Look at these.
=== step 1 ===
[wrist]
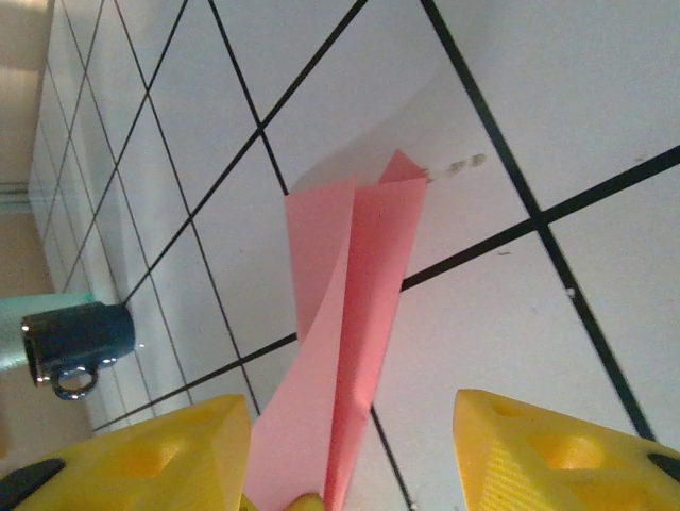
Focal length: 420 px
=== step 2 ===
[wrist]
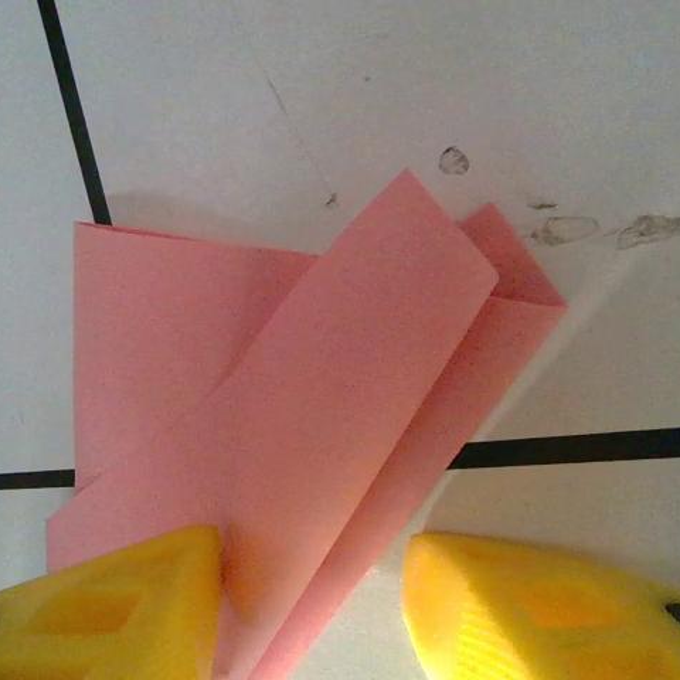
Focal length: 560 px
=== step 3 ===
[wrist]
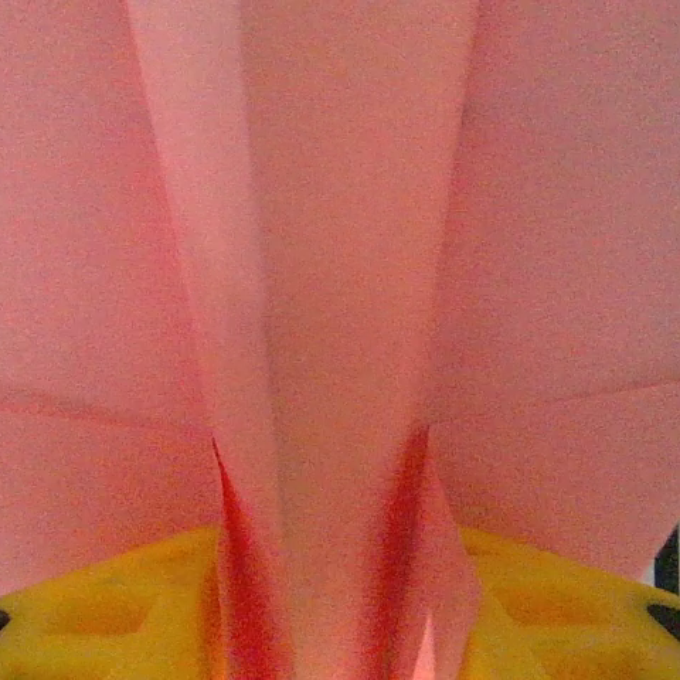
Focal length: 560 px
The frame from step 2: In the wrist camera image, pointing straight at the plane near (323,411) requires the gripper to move up.
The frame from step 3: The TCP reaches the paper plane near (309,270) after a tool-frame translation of 0 inches to the left, 2 inches up and 0 inches forward.
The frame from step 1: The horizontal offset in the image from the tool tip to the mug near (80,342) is 9 inches to the left.
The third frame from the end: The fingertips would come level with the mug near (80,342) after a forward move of 9 inches.
